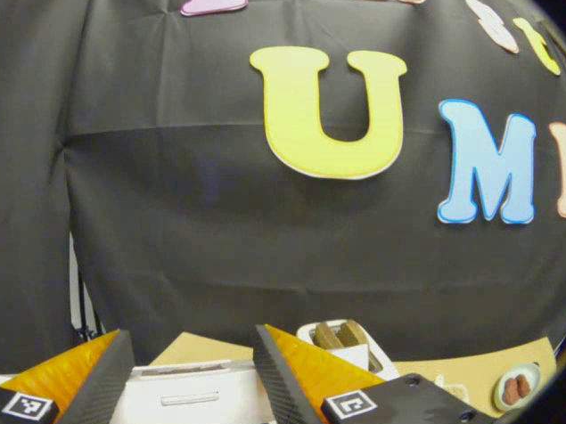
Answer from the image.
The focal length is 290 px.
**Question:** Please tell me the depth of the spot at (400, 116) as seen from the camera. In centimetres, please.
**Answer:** About 56.1 cm

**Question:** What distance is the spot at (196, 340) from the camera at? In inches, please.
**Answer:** About 24.8 in

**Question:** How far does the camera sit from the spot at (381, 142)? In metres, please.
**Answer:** About 0.571 m

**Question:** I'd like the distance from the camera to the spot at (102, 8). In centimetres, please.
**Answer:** About 57.4 cm

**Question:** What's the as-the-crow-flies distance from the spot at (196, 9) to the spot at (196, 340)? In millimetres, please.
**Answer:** About 1016 mm

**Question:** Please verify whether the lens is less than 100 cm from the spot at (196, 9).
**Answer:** Yes

